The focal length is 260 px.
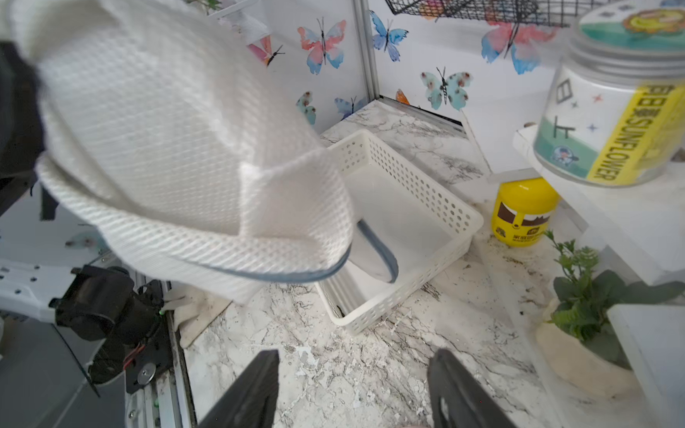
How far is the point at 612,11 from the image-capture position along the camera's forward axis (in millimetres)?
169

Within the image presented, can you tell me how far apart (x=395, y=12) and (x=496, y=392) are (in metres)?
0.56

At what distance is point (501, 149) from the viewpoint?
0.34 meters

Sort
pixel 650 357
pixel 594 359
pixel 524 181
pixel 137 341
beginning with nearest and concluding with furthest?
pixel 650 357, pixel 594 359, pixel 524 181, pixel 137 341

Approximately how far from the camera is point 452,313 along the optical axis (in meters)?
0.38

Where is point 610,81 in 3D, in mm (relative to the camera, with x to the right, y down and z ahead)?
(158, -73, 151)

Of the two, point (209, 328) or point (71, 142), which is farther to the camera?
point (209, 328)

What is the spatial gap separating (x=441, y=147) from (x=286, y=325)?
1.624 ft

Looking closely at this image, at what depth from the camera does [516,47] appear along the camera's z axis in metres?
0.48

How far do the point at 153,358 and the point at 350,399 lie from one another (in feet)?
1.12

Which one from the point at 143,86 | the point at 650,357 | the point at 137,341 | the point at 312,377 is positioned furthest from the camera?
the point at 137,341

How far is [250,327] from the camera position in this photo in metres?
0.45

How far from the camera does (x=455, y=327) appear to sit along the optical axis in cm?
36.4

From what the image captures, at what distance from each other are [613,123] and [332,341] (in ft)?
1.25

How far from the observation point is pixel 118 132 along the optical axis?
11.2cm

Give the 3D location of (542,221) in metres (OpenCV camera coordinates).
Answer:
(0.272, 0.009, 0.348)

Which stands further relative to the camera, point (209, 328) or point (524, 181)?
point (209, 328)

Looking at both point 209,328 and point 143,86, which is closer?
point 143,86

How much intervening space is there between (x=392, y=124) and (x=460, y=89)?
0.18 m

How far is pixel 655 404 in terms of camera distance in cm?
16.7

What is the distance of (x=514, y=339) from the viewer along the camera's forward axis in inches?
13.27

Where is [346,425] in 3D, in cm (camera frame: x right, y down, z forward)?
(0.6, 25.1, 32.7)

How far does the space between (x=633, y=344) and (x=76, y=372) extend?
0.77 metres
